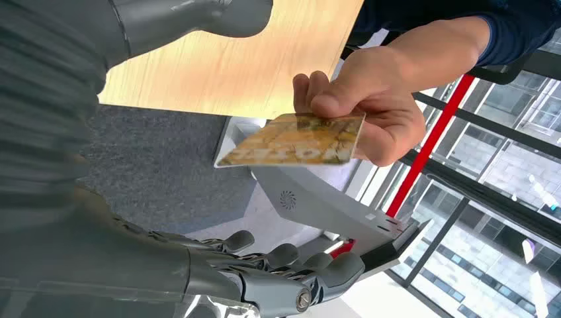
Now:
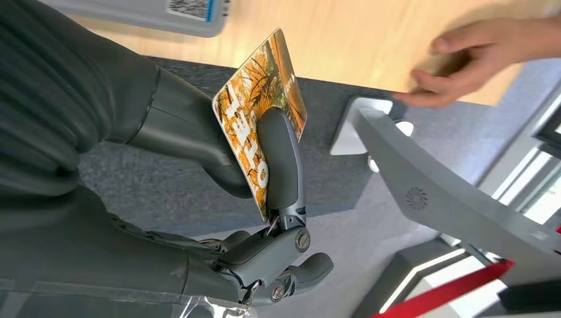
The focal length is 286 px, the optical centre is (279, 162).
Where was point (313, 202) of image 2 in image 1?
[202, 214]
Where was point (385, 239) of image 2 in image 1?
[276, 242]
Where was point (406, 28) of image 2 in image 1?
[224, 72]
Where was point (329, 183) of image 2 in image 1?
[216, 194]
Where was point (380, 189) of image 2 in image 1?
[262, 195]
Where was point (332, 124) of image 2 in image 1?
[213, 139]
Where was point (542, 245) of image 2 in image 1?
[371, 224]
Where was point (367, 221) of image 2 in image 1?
[257, 227]
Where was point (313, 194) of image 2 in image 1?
[201, 207]
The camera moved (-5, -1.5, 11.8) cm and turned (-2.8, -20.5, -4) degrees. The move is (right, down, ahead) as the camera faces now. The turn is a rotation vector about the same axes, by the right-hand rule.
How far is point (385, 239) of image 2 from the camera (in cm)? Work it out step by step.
Same point in image 1: (276, 242)
Lens distortion: small
With the camera's turn undone = (276, 242) rotated by (2.8, 20.5, 4) degrees = (376, 235)
Disparity in x = 376 - 385 = -9 px, too small to triangulate
Depth by eye: about 263.2 cm
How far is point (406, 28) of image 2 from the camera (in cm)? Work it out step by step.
Same point in image 1: (224, 72)
Lens distortion: small
With the camera's turn undone = (224, 72) rotated by (2.8, 20.5, 4) degrees = (334, 56)
Disparity in x = 334 - 406 = -72 px
Pixels from centre = 334 - 279 = 55 px
Depth = (focal length * move right - pixels from centre * move ahead) / disparity = (286 * (-5) - 55 * 11.8) / (-72) = (-1430 - 649) / (-72) = -2079 / (-72) = 28.9 cm
